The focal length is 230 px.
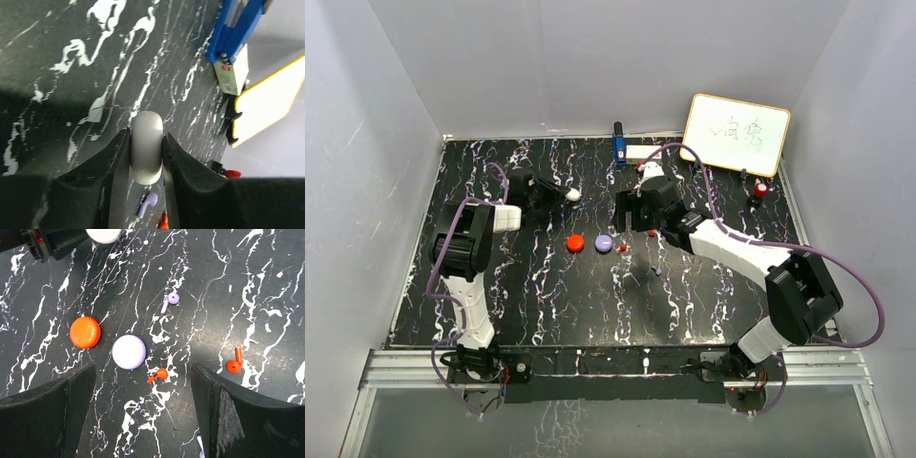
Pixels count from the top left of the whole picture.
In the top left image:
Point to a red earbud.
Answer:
(163, 222)

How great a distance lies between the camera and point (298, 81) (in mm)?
564

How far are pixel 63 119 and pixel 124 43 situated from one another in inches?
2.56

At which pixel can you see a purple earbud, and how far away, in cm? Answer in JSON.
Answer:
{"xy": [145, 204], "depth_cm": 27.1}

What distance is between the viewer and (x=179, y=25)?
21.4 centimetres

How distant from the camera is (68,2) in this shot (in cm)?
10.8

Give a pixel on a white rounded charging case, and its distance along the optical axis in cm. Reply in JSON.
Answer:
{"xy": [145, 147], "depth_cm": 13.6}

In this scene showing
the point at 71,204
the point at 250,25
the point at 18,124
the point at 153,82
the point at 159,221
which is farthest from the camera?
the point at 159,221

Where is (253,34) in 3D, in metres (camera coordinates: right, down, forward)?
(0.233, -0.185, 0.524)

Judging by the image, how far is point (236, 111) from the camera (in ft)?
1.685

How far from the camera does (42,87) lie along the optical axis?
0.111 metres

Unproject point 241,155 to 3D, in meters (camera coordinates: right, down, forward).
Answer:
(0.299, 0.139, 0.782)

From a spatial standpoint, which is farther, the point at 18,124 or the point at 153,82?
the point at 153,82

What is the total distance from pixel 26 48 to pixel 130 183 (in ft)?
0.548

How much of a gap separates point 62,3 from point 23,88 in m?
0.044

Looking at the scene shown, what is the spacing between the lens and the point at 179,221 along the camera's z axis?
0.066 meters

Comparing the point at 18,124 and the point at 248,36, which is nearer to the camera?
the point at 18,124

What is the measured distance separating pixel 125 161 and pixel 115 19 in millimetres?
86

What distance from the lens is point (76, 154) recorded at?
0.148 m

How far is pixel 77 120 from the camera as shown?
0.455 feet
